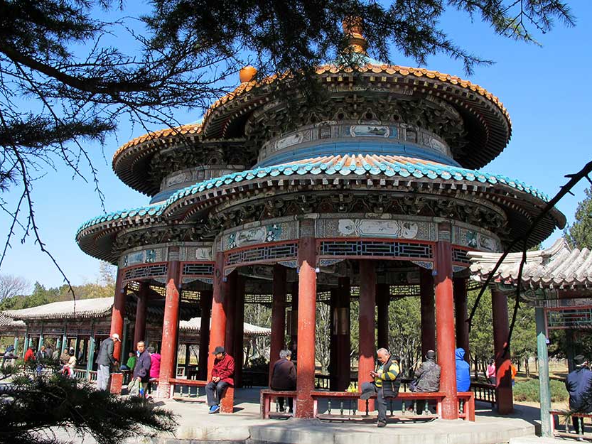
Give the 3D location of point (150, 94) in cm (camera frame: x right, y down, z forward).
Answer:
(-106, -93, 414)

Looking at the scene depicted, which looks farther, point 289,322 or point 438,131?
point 289,322

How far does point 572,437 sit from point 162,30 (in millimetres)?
8289

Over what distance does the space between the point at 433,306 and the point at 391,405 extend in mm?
4216

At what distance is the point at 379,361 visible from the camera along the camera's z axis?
945 centimetres

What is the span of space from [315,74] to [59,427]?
3.08 meters

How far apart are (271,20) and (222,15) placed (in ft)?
1.19

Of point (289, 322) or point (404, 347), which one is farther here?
point (404, 347)

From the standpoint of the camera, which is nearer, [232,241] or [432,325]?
[232,241]

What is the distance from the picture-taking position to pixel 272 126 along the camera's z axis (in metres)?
12.0

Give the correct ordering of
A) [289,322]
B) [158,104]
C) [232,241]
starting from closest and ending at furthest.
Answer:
[158,104], [232,241], [289,322]

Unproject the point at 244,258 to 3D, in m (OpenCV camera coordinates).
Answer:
(-0.99, 0.69, 10.82)

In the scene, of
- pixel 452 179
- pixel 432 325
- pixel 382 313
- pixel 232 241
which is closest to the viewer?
pixel 452 179

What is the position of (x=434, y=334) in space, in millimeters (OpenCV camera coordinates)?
(3270, 2649, 13321)

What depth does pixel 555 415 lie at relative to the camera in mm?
8948

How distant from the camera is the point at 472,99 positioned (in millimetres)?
10937

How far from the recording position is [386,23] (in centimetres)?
441

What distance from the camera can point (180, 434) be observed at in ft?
26.9

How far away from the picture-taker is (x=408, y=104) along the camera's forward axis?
441 inches

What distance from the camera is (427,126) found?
11.6 m

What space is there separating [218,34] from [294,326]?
13436 mm

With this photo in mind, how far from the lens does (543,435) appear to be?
345 inches

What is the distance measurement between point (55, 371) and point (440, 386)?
24.3 feet
